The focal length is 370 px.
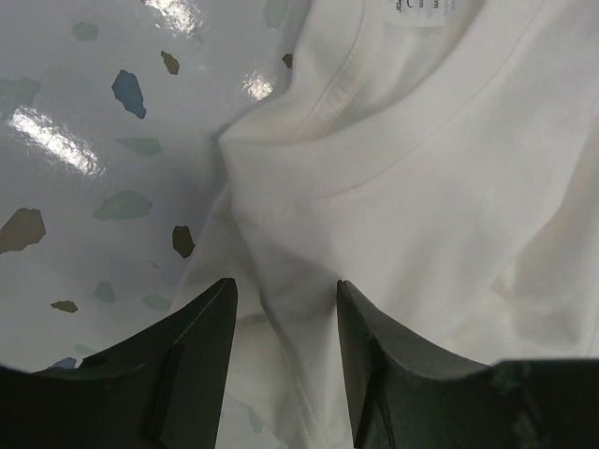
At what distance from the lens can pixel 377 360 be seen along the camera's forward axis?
75 mm

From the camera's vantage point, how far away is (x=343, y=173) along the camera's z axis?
14.6 cm

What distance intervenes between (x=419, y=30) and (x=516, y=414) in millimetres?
147

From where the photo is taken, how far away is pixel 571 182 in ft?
0.548

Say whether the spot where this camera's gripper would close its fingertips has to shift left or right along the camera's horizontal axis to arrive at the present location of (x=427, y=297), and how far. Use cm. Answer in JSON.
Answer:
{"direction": "right", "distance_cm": 6.4}

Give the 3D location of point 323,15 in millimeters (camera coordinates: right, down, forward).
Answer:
(6, -77, 131)

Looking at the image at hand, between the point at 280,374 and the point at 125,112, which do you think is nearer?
the point at 125,112

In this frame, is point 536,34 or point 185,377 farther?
point 536,34

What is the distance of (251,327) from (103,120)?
0.335 feet

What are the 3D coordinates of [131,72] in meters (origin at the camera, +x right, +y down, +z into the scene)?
(-0.060, -0.053, 0.124)

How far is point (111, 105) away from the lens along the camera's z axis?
0.410 ft

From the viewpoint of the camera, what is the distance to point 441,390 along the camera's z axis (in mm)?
44

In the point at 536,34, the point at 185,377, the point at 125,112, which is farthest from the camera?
the point at 536,34

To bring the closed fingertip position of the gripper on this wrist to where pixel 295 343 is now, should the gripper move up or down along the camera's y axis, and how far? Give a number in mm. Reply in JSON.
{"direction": "down", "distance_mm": 24}

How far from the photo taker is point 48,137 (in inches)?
4.81

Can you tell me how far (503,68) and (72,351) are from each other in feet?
0.696

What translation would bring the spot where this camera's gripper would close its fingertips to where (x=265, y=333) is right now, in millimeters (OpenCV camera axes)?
(-10, 24, 18)

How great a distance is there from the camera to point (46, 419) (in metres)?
0.043

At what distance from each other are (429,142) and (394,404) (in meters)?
0.118

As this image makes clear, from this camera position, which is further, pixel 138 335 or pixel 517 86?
pixel 517 86

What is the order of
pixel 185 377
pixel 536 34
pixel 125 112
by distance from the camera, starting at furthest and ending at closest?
pixel 536 34 → pixel 125 112 → pixel 185 377

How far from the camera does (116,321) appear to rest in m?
0.150

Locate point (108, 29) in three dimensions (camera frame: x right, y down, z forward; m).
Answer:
(-0.065, -0.065, 0.118)

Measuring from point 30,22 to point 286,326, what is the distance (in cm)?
13.6

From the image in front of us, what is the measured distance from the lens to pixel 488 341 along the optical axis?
187 mm

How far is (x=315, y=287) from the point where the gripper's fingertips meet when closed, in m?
0.013

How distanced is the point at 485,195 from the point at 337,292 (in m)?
0.079
